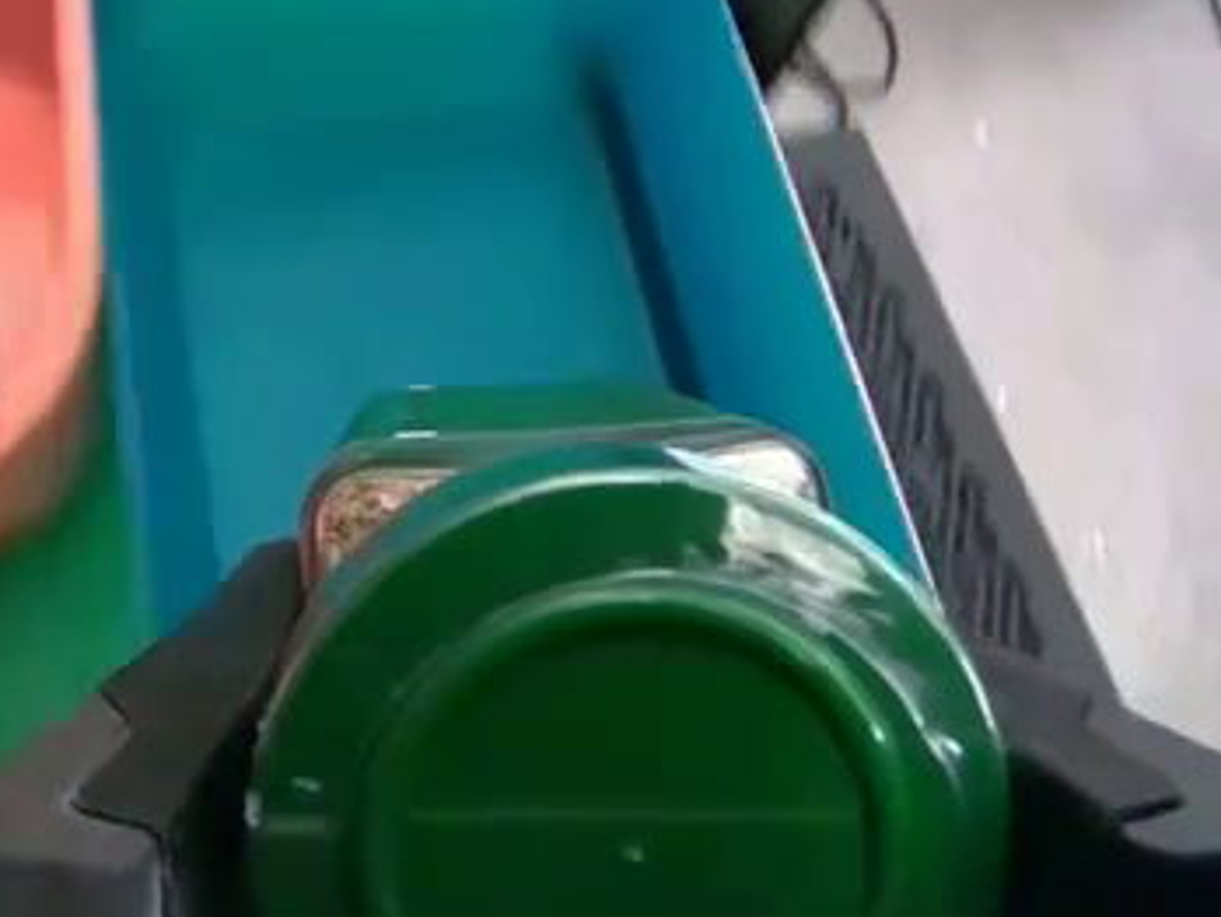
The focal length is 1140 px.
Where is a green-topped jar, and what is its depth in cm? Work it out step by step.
Pixel: (627, 778)
Edges: (271, 708), (988, 708)
Span in pixels = 988 − 271 = 717 px
Actual span ≈ 4.0 cm
Depth = focal length × actual span / span in pixels = 1140 × 4.0 / 717 = 6.4 cm
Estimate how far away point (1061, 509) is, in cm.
121.6
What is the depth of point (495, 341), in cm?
27.2
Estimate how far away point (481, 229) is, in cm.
28.4
